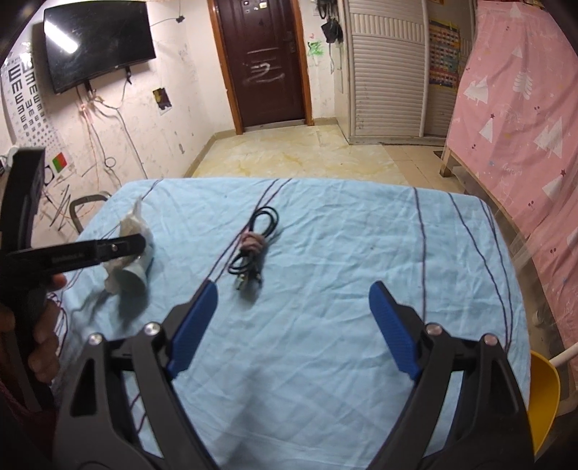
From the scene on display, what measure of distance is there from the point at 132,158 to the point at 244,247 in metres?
1.402

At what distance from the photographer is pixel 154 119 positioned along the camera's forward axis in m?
1.273

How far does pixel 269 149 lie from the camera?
79.56 inches

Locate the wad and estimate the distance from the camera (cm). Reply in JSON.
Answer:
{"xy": [131, 227], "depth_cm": 17.6}

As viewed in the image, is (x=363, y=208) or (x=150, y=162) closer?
(x=363, y=208)

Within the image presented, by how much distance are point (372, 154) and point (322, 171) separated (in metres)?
0.514

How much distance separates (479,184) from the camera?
102.1cm

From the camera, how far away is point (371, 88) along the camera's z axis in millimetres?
1516

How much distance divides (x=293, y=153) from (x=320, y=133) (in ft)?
1.685

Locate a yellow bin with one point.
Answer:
(544, 394)

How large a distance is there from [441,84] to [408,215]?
220.2 centimetres

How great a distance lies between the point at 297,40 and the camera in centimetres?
166.5

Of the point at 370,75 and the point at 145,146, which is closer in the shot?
the point at 145,146

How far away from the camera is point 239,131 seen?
2.391 metres

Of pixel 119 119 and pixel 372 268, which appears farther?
pixel 119 119

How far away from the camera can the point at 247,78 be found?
78.92 inches

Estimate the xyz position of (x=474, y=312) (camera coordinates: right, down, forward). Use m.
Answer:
(0.140, 0.065, 0.119)

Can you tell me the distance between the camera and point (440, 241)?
0.170 metres

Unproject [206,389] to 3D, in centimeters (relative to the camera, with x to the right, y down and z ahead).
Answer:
(-5.7, 10.6, 11.0)
